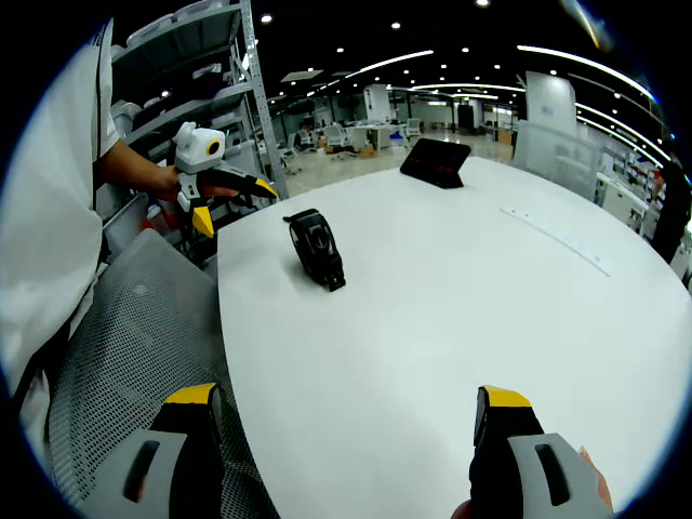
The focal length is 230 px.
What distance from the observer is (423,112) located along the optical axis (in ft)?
16.162

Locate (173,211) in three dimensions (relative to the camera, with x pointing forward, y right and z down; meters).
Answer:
(0.942, -0.958, -0.347)

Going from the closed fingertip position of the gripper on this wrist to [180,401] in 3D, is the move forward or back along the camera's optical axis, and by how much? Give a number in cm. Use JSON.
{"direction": "back", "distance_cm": 5.4}

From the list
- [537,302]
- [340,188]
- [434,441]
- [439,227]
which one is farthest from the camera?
[340,188]

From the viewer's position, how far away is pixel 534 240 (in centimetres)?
30.0

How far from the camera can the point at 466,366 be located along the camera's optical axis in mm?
178

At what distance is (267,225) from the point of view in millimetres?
512

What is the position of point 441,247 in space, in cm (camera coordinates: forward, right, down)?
(32.5, 13.9, -4.2)

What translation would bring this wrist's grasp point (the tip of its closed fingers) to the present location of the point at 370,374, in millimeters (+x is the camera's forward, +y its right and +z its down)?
(66, 15, 28)

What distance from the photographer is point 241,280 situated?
347mm

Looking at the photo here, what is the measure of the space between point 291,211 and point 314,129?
231.02 inches

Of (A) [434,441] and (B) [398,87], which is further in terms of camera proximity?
(B) [398,87]

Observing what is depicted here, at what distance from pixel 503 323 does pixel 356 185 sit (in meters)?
0.549

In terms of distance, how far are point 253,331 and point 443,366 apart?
8.53 inches

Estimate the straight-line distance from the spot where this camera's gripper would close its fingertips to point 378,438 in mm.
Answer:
71

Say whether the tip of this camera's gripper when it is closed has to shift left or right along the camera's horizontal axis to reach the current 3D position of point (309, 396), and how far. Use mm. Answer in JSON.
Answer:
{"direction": "left", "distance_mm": 39}

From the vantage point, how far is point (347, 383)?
18.8 centimetres

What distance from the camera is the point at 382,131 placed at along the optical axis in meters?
4.023

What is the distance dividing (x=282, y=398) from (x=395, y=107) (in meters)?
6.712

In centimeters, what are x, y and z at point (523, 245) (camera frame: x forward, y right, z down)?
(29.3, 28.5, -4.8)

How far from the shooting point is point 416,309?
24.1 centimetres

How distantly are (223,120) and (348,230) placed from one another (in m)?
2.308

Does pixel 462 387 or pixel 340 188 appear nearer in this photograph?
pixel 462 387

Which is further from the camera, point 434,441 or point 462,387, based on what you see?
point 462,387

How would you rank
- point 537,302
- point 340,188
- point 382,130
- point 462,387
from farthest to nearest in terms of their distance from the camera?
point 382,130, point 340,188, point 537,302, point 462,387

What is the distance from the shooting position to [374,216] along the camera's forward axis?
44.1 cm

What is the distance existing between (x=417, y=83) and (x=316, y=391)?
7.185 metres
